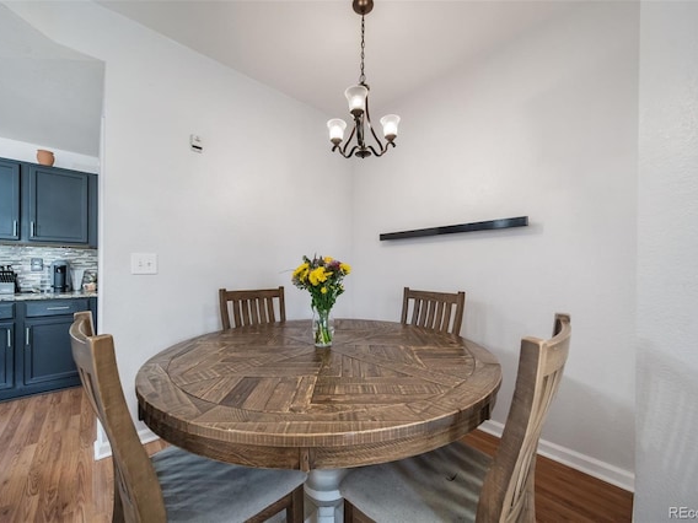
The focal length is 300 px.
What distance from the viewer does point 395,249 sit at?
8.76 feet

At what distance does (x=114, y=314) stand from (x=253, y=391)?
4.70 feet

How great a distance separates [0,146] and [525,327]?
5.01m

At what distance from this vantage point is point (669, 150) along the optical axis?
3.51ft

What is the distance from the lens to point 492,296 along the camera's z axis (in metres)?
2.02

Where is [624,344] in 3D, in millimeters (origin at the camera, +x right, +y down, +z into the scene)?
(1433, 430, 1505)

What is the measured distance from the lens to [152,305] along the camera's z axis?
1.93 metres

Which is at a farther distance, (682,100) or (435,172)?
(435,172)

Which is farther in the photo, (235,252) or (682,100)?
(235,252)

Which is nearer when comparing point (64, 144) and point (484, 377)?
point (484, 377)

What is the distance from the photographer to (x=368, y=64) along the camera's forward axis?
2.22 metres

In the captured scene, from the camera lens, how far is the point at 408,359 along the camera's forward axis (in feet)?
3.86

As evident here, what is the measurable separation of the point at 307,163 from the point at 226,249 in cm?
111

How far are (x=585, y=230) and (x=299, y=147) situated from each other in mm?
2259

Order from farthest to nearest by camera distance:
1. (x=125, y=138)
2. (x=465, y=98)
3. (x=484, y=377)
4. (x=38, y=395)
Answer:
(x=38, y=395), (x=465, y=98), (x=125, y=138), (x=484, y=377)

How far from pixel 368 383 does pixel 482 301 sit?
143cm

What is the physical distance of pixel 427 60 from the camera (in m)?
2.18

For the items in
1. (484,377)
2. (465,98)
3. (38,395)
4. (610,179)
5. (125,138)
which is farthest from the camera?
(38,395)

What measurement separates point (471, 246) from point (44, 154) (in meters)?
4.13

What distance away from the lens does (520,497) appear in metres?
0.78

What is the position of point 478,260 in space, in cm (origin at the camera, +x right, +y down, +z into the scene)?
(93, 0, 209)

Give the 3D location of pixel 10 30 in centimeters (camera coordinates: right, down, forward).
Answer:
(-185, -127, 167)

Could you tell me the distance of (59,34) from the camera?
168 cm
